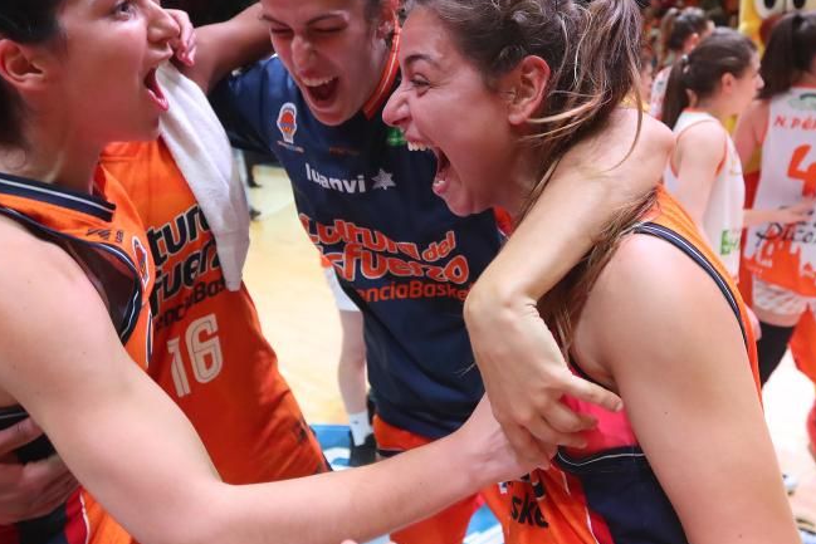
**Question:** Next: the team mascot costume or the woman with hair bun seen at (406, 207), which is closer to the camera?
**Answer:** The woman with hair bun is nearer the lens.

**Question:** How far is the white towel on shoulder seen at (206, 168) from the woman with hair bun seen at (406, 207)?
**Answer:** My estimate is 31 cm.

